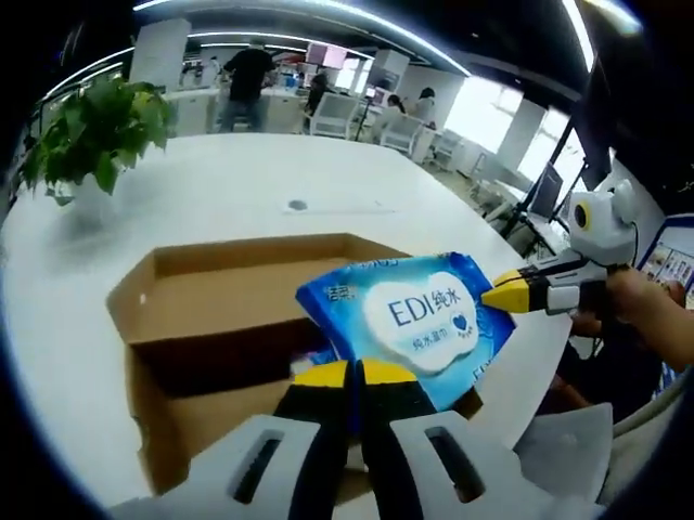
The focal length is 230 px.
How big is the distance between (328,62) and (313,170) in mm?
2996

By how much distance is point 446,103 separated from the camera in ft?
14.544

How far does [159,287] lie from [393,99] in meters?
3.247

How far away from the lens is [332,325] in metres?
0.122

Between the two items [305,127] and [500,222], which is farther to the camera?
[305,127]

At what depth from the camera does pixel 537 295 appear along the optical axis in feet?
0.495

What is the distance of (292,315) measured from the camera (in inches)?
10.19

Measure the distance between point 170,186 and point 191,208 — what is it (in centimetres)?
13.4

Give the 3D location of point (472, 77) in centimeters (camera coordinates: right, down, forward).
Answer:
(283.3, -439.3, 370.5)

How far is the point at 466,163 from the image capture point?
4334mm

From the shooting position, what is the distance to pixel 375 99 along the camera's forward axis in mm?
3113

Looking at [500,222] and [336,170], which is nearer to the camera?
[336,170]

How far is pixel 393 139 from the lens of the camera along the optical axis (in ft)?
8.790

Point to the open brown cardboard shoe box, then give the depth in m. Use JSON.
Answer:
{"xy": [206, 284], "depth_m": 0.245}

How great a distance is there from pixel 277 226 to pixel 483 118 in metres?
5.548

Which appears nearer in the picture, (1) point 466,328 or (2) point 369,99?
(1) point 466,328

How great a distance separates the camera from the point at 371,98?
3074 millimetres

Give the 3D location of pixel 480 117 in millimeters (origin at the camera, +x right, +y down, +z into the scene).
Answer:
(2844, -3195, 3904)
